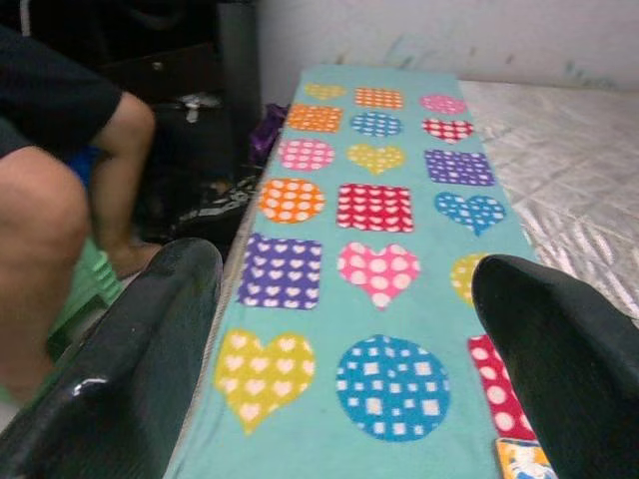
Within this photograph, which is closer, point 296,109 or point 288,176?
point 288,176

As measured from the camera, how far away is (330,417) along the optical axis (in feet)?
1.412

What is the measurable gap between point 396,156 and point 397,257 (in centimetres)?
32.7

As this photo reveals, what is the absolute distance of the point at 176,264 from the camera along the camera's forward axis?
8.2 cm

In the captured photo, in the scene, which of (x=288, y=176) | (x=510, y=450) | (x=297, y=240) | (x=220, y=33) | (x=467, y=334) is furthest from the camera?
(x=220, y=33)

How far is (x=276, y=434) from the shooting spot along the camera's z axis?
41.4cm

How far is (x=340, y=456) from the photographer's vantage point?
0.400 m

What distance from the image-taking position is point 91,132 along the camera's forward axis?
83.2 cm

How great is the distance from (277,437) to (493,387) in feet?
0.808

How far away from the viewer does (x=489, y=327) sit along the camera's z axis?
96 mm

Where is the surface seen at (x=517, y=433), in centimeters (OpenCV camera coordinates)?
(20.1, 20.1, 42.3)

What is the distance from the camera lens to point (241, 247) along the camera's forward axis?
2.089ft

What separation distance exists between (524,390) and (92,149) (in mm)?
986

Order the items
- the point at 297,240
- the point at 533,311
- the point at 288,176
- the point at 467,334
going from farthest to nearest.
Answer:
the point at 288,176, the point at 297,240, the point at 467,334, the point at 533,311

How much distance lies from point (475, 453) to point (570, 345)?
40.6cm

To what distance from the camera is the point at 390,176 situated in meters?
0.816

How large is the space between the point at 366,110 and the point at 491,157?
13.19 inches

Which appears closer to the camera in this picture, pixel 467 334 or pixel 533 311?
pixel 533 311

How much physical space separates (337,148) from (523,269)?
834 mm

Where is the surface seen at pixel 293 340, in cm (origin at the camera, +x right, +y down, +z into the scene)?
(-3.7, 12.5, 50.5)

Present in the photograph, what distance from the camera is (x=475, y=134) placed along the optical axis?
98.6 centimetres

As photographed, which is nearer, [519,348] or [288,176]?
[519,348]

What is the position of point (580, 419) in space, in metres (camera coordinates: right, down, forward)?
(0.041, 0.029, 0.065)
